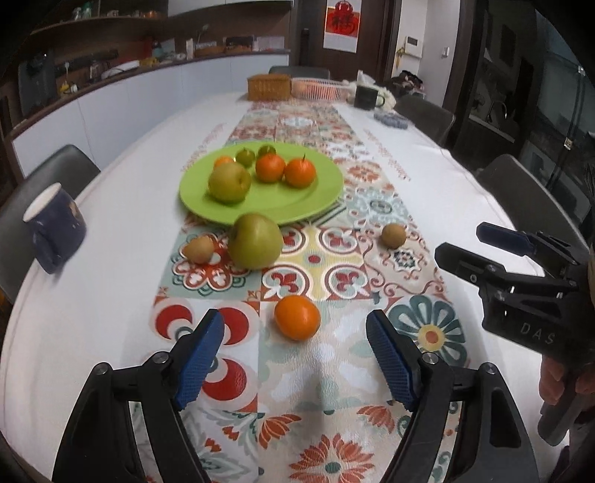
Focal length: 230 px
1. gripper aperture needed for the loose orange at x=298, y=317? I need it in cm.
It measures about 3.5 cm.
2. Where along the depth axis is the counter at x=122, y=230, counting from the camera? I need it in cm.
Maybe 23.6 cm.
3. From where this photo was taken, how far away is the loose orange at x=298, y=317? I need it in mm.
Somewhere near 153 mm.
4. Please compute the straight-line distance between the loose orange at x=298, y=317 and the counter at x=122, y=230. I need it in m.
Approximately 0.253 m.
